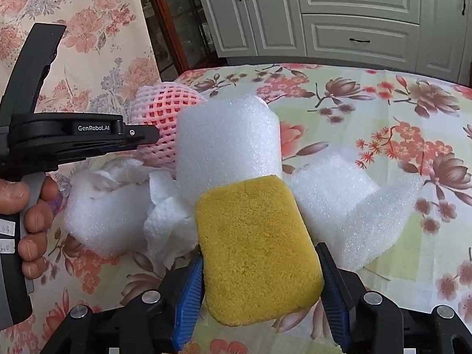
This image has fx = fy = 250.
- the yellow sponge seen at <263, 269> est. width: 4.6 cm.
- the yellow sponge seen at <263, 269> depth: 9.8 cm.
